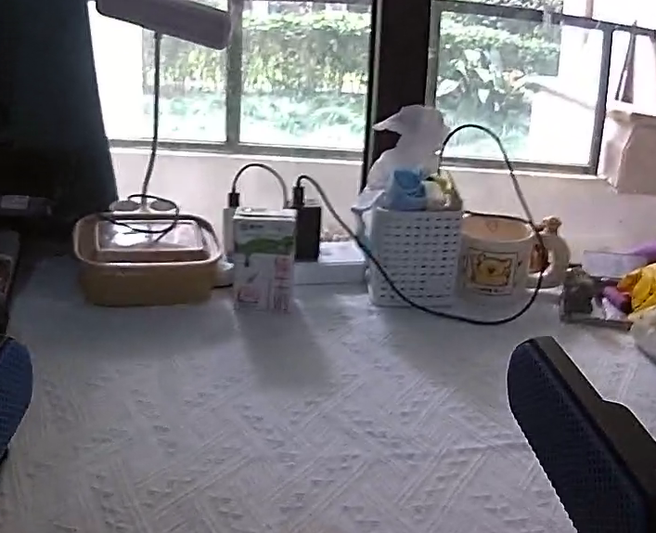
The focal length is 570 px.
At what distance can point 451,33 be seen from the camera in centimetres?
214.2

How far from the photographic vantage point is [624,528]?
76 millimetres

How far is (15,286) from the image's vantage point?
0.60 meters

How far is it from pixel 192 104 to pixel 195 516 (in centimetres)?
206.7

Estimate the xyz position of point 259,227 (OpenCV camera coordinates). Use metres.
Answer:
(-0.073, -0.041, 0.606)

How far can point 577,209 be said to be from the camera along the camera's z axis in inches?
89.55

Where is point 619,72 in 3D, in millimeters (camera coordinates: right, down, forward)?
(1308, -791, 2175)

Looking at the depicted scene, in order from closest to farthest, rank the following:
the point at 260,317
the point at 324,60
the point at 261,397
the point at 261,397 → the point at 260,317 → the point at 324,60

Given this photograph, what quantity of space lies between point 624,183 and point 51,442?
2392 millimetres

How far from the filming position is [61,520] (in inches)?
13.37

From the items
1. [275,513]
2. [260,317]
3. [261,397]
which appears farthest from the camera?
[260,317]

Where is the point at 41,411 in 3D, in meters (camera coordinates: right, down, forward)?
(-0.240, 0.133, 0.437)

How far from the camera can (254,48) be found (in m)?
2.10

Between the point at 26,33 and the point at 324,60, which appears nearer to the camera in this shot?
the point at 26,33

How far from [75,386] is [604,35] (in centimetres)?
242.3

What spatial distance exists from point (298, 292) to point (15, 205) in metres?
0.34

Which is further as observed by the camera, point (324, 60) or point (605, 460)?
point (324, 60)

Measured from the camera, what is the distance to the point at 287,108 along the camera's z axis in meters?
2.21

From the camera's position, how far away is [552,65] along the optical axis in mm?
2184

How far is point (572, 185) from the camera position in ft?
7.36

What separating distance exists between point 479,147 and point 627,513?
239.7 cm

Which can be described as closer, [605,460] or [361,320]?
[605,460]

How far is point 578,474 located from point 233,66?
7.339 feet
